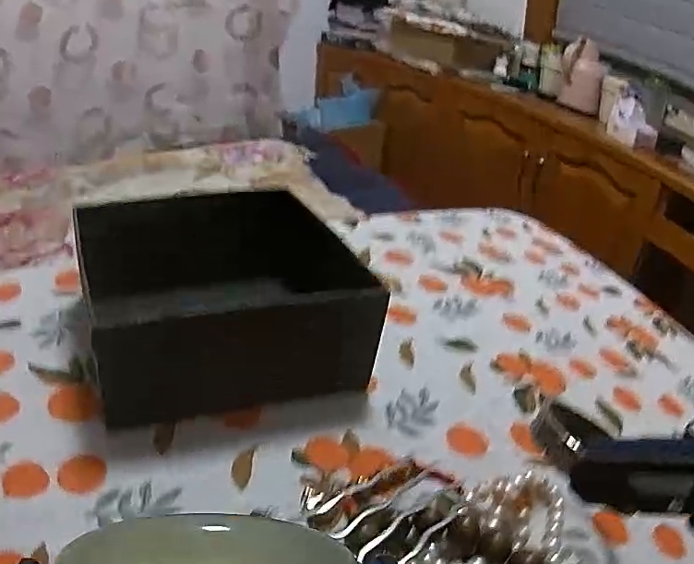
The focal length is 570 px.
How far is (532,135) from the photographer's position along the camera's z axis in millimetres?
1576

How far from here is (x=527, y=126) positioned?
159.0cm

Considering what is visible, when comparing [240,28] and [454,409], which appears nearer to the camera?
[454,409]

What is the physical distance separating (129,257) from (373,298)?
14.9cm

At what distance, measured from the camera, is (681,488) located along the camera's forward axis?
0.499 feet

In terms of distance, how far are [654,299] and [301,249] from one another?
59.03 inches

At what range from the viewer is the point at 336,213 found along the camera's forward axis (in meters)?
1.199

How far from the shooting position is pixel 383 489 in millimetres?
223

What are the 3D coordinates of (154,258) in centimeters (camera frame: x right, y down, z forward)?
(-11.0, -1.6, 31.8)

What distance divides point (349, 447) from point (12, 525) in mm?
146

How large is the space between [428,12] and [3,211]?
148.3 cm

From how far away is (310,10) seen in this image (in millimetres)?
2229

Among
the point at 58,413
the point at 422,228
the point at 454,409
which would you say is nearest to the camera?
the point at 58,413

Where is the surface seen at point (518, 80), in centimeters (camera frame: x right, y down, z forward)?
(62.5, -72.6, 187.0)

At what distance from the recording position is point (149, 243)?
1.031 ft

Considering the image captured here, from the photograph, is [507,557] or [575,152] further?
[575,152]

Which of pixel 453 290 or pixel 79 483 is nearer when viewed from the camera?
pixel 79 483

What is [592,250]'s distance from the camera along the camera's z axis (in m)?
1.468

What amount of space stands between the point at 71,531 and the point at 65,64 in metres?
2.025

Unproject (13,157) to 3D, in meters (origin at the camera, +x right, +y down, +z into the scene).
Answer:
(-1.163, -0.519, 1.794)

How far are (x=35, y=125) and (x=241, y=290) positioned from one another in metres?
1.881

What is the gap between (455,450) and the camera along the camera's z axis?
0.253m

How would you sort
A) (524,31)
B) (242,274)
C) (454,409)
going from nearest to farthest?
(454,409) < (242,274) < (524,31)
